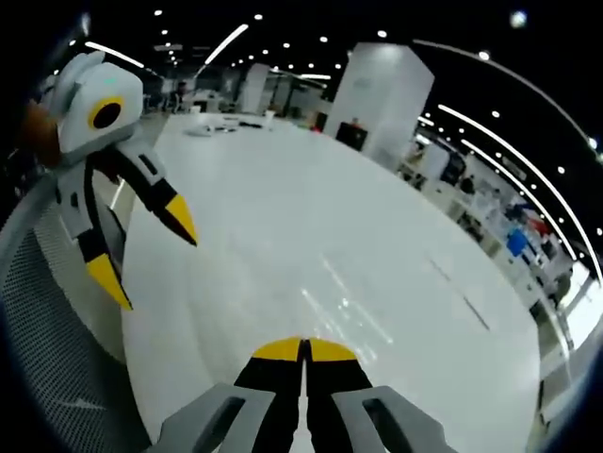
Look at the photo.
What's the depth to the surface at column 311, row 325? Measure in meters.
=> around 0.215 meters
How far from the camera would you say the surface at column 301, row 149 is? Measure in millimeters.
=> around 805 millimeters
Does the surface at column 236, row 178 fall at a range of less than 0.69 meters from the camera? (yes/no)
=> yes
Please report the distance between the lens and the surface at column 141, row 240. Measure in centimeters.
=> around 22.0 centimeters
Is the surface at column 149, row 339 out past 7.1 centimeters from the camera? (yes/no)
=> yes
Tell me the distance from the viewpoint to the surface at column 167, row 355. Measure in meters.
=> around 0.135 meters
